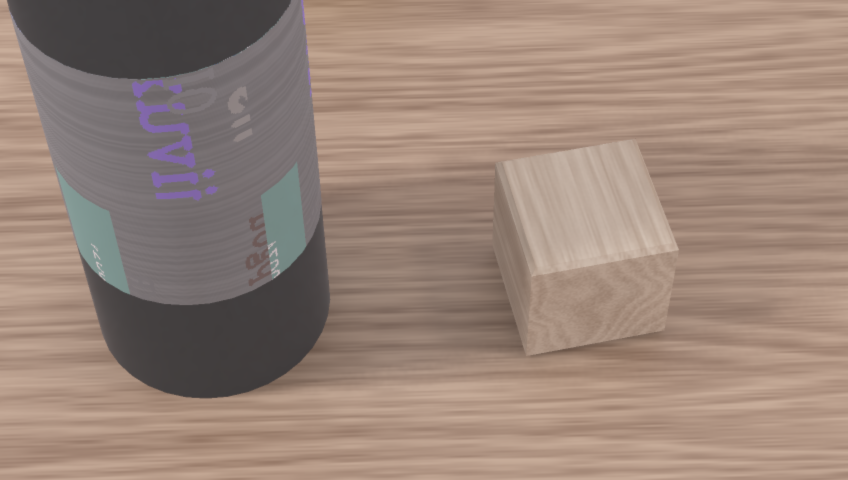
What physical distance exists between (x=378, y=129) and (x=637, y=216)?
0.316 ft

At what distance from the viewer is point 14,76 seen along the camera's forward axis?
1.580ft

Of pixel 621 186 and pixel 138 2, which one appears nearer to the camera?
pixel 138 2

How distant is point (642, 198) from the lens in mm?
404

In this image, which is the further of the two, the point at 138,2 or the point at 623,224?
the point at 623,224

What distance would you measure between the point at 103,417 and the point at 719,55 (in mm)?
206

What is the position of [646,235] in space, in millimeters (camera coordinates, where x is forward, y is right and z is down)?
(397, 53, -1)

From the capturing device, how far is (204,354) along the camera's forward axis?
0.398 meters

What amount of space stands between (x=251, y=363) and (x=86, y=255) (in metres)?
0.049

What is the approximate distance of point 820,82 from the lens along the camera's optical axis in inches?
18.78

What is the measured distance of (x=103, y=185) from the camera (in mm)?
352

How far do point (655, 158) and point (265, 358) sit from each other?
12.7 cm

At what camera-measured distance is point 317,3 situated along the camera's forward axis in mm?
499

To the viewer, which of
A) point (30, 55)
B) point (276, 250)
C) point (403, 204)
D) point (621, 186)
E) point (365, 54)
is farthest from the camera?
point (365, 54)

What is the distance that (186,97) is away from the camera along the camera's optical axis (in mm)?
328

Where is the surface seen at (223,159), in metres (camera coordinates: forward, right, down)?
(0.346, -0.042, -0.017)

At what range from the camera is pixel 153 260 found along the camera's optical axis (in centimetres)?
36.9
